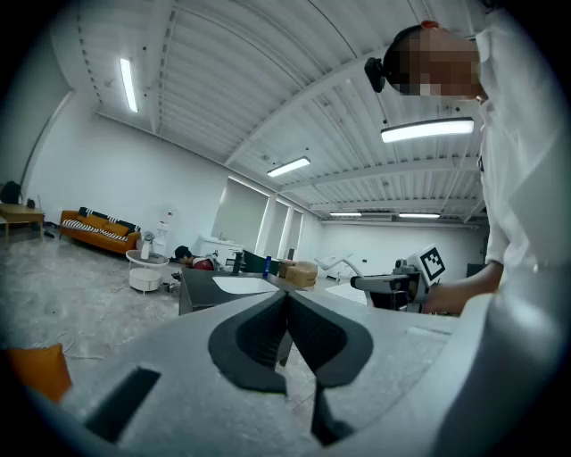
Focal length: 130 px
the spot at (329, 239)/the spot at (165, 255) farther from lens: spot at (329, 239)
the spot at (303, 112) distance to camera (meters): 1.63
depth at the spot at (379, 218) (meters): 4.24
